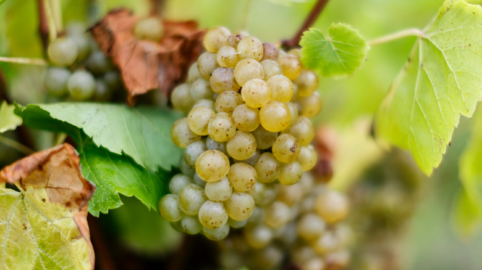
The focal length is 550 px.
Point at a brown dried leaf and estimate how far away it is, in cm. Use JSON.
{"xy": [147, 53], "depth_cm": 26.0}
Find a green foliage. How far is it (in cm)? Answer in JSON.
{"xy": [333, 50], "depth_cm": 24.1}
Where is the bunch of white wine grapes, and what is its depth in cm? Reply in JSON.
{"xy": [240, 134], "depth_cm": 21.9}
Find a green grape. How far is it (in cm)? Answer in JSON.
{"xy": [212, 165], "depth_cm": 21.3}
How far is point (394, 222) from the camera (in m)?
0.375
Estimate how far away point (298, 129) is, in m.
0.230
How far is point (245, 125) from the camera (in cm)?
21.7
